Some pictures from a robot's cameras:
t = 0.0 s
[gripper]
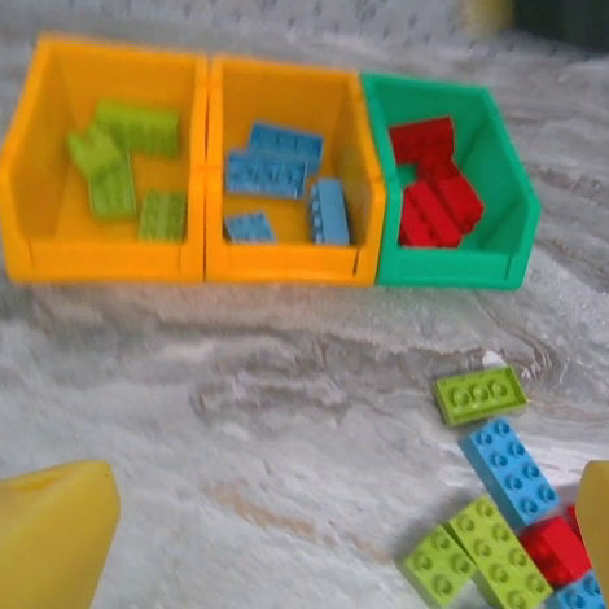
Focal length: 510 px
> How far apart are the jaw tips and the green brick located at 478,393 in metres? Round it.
Around 0.29 m
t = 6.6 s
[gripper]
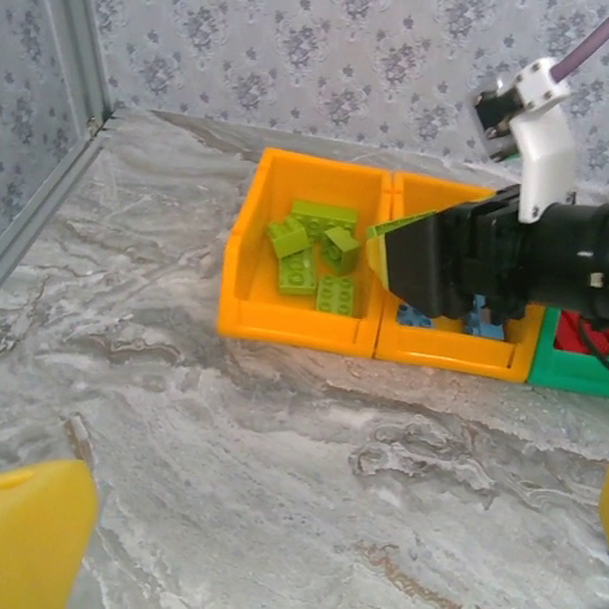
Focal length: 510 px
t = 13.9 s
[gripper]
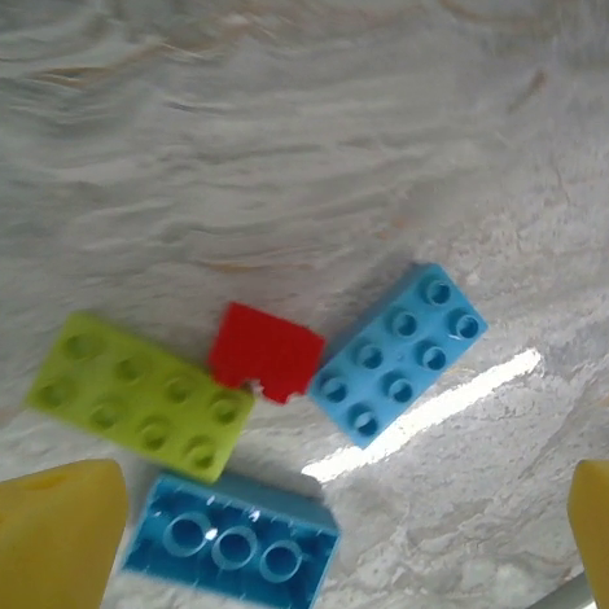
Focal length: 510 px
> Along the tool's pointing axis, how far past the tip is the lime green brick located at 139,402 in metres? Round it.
Around 0.06 m
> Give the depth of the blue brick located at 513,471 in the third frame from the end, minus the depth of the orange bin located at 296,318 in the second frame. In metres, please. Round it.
-0.05 m
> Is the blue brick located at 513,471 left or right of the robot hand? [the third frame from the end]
Right
